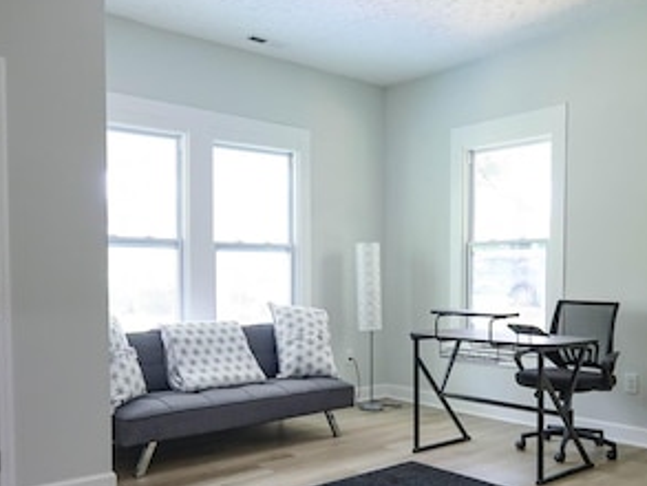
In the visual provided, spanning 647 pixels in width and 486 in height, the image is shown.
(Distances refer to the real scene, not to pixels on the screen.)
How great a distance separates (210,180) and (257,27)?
3.51ft

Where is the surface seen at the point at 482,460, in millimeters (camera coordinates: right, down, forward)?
(929, 1276, 3829)

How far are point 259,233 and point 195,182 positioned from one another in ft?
2.25

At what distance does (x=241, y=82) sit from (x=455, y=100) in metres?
1.66

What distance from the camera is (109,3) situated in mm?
4236

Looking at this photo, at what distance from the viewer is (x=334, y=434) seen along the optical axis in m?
4.47

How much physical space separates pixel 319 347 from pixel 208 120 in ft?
5.83

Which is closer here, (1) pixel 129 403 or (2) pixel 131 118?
(1) pixel 129 403

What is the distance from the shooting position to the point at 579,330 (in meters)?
4.22

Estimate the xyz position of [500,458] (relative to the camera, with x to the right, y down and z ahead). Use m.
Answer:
(1.04, 1.28, 3.87)

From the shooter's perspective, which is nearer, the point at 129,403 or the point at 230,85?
the point at 129,403

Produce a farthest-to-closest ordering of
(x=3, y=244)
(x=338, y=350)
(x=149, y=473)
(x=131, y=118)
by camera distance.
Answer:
(x=338, y=350)
(x=131, y=118)
(x=149, y=473)
(x=3, y=244)

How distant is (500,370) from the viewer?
495cm

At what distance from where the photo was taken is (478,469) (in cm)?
365

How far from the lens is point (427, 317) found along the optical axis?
551 centimetres

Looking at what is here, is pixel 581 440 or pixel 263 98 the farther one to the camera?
pixel 263 98

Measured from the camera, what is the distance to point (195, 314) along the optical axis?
4.69m

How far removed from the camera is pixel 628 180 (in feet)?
14.0

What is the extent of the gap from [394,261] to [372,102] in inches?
54.3

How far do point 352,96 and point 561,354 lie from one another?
288 centimetres

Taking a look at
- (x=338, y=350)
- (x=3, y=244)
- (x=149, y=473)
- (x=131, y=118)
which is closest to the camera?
(x=3, y=244)

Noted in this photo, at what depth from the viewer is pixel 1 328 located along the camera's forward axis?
3009 mm

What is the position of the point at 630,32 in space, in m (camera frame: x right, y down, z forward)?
(1.91, -1.30, 4.31)
